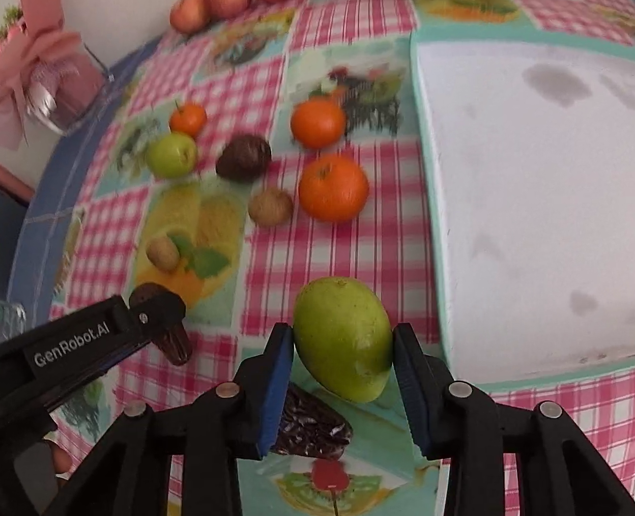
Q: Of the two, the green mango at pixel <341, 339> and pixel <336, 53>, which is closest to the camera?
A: green mango at pixel <341, 339>
